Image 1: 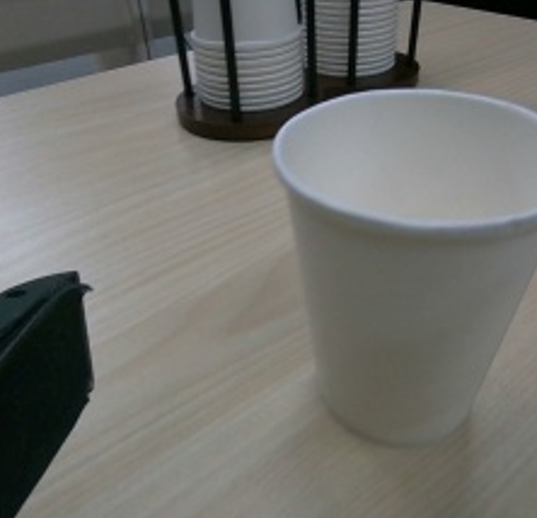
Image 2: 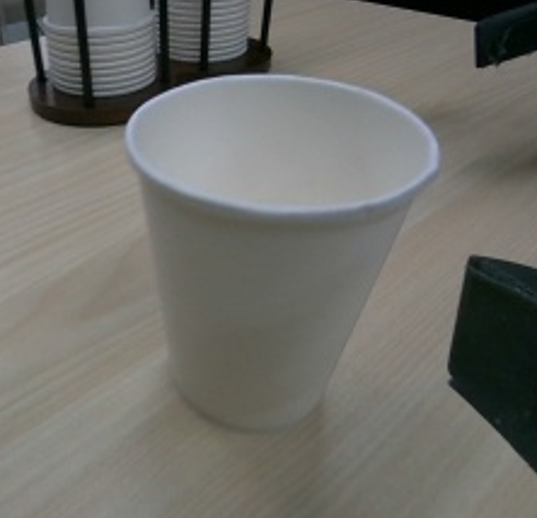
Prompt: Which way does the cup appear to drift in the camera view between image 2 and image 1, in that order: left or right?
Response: right

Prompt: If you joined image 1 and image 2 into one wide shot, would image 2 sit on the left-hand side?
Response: no

